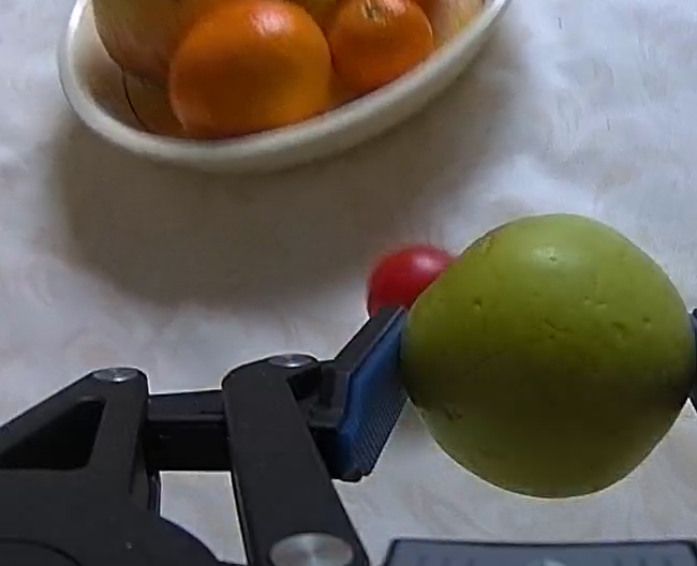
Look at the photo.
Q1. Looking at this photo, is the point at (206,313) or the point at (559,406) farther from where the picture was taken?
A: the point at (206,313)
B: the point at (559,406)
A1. A

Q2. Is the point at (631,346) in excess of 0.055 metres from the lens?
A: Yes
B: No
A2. A

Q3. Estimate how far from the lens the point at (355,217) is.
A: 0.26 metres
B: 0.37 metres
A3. A

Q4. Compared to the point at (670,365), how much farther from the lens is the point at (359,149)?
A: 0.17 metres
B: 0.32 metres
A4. A

